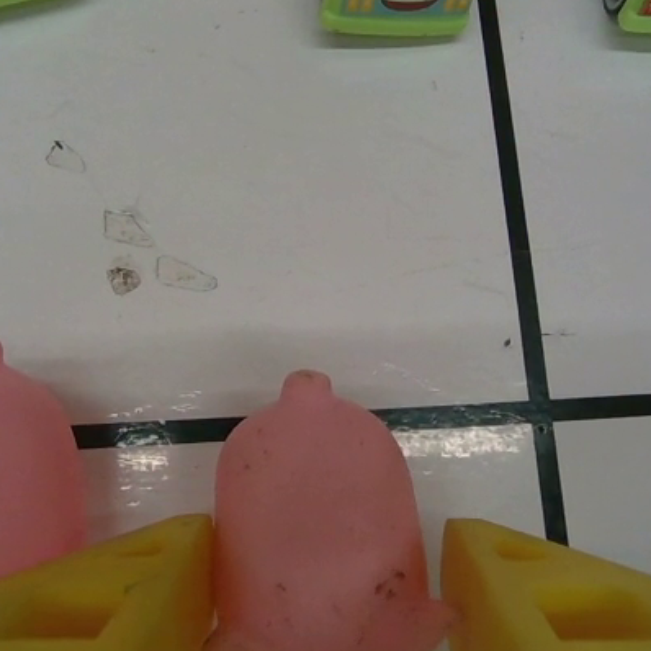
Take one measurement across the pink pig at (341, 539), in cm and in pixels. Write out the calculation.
Real size ≈ 2.8 cm
Edges: (217, 530), (422, 546)
Apparent size = sqrt((422 - 217)^2 + (546 - 530)^2) = 206 px
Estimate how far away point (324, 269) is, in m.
0.118
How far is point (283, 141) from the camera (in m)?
0.123
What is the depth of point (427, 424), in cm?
11.4
